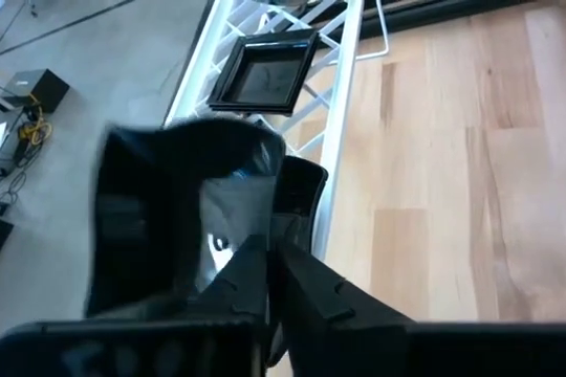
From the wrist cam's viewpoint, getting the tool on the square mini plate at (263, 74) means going up.
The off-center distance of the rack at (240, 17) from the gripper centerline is 1.2cm to the left.
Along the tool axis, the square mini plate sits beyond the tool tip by 14.2cm.
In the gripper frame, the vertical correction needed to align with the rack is 9.5cm up.
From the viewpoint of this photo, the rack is 27.2cm away.
